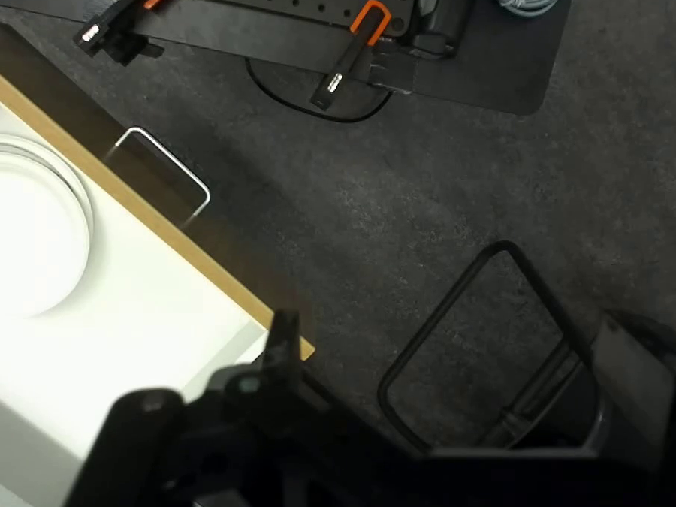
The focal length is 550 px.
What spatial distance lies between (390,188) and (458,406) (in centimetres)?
61.2

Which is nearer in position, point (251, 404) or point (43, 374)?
point (251, 404)

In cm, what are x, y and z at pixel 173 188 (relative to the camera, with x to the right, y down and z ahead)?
(-17.1, -6.8, 57.4)

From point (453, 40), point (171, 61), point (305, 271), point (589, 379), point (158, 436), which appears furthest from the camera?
point (305, 271)

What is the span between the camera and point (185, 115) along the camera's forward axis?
1228 millimetres

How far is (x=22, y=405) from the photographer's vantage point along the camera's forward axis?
67.2cm

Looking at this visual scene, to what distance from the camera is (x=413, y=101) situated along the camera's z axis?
124.2cm

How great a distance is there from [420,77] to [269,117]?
724 mm

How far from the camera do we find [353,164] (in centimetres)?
127.0

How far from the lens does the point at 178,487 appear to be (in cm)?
10.8

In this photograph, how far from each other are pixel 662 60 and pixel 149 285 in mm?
1228

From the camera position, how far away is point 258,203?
1281 millimetres

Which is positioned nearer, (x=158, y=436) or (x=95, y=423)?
(x=158, y=436)

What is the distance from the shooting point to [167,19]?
53.6cm

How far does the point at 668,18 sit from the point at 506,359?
0.87 metres

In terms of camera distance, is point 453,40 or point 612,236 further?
point 612,236

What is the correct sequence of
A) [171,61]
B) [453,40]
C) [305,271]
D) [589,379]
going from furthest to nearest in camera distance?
[305,271] > [171,61] > [589,379] > [453,40]

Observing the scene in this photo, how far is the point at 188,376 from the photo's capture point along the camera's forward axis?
669 mm

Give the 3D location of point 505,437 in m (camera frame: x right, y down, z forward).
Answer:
(0.297, 0.327, 0.977)

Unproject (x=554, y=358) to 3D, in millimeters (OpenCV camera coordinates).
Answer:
(378, 184, 962)

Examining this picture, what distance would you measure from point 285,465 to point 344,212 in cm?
120.8

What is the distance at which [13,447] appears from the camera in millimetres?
618

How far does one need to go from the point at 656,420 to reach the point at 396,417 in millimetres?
1356
